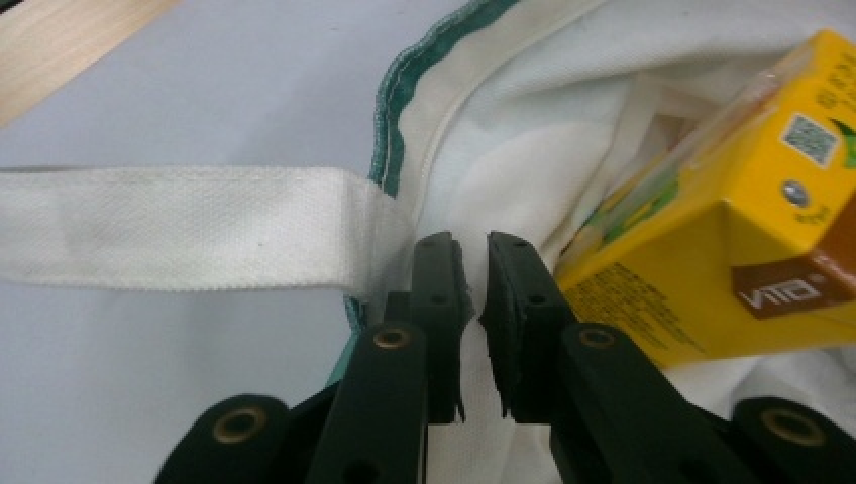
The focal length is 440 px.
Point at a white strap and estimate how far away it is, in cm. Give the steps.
Location: (162, 228)
Opposite edges: (203, 289), (208, 168)
Apparent span = sqrt((208 - 203)^2 + (289 - 168)^2) = 121 px
Real span: about 1.8 cm
Distance from the camera = focal length * real span / apparent span = 440 * 1.8 / 121 = 6.5 cm
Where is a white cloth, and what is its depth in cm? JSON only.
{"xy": [507, 170], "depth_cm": 12.1}
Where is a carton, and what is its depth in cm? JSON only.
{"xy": [709, 259], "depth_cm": 9.4}
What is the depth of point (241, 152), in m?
0.196
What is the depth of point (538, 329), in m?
0.077
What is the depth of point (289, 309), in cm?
17.4
